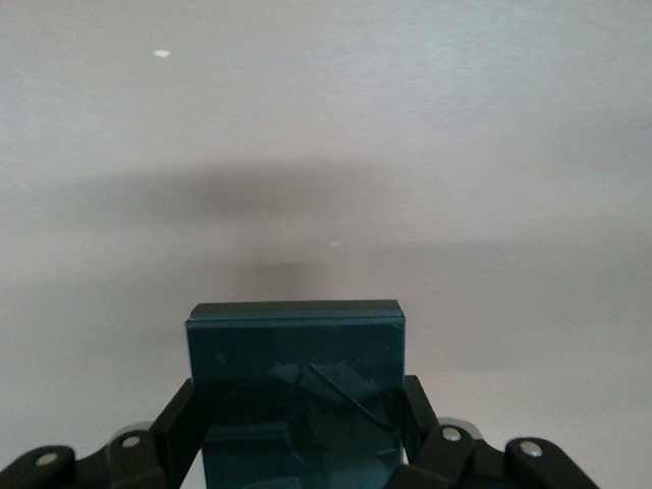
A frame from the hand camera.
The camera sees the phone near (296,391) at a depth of 13cm.
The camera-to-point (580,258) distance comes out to 23cm.
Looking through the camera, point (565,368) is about 25cm away.
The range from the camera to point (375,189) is 22cm.
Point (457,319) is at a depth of 24cm.
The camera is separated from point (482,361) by 25cm.
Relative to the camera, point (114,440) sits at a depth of 11cm.
